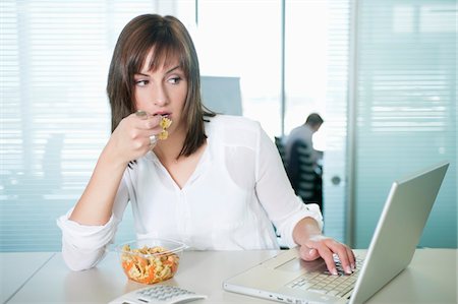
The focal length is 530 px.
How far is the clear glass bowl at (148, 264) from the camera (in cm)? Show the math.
Edges: (118, 247), (185, 247)
Physical span ≈ 15.3 cm
Apparent span = 185 - 118 = 67 px
Distance = focal length · physical span / apparent span = 530 · 15.3 / 67 = 121.0 cm
